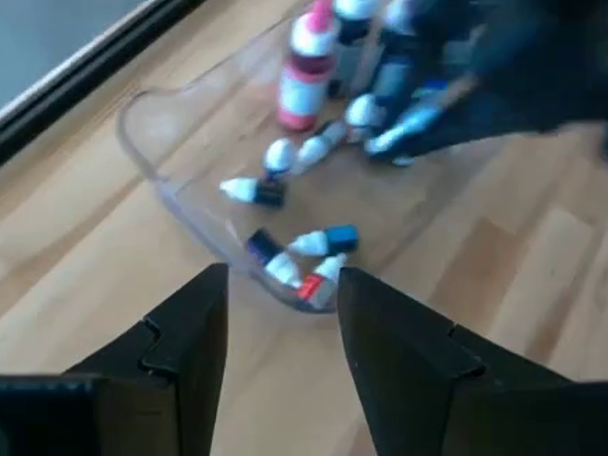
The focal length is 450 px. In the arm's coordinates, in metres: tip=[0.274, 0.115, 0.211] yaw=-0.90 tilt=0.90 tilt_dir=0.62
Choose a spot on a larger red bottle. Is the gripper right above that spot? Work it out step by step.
Larger red bottle: at (310, 63)
Spot straight below the gripper: (247, 408)
Error right in the image ≈ 0.037 m
Error up in the image ≈ 0.211 m
Image right, in the arm's axes = (cos(yaw), sin(yaw)) = (cos(-0.90), sin(-0.90)) = (0.622, -0.783)
Image up, in the arm's axes = (-sin(yaw), cos(yaw)) = (0.783, 0.622)
Move = error right × image right + error up × image up = 0.037 × (0.622, -0.783) + 0.211 × (0.783, 0.622) = (0.188, 0.102) m
New position = tip + move = (0.274, 0.115) + (0.188, 0.102) = (0.462, 0.217) m
Length of the move = √(0.188² + 0.102²) = 0.214 m
Lined up (within 0.02 m)? 0.214 ≥ 0.02, so no
